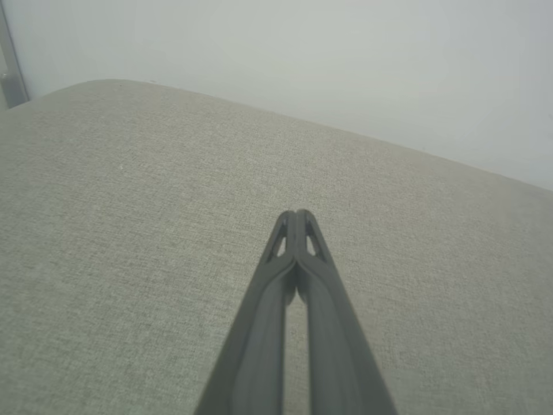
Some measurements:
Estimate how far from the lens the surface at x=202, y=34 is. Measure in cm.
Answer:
About 57.7 centimeters
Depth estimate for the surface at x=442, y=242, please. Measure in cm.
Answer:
About 26.9 centimeters
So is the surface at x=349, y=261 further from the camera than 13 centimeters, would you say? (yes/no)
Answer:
Yes
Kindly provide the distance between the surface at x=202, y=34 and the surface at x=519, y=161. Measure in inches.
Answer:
About 30.5 inches
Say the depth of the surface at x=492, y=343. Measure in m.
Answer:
About 0.201 meters
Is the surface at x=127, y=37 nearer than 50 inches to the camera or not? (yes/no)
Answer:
Yes
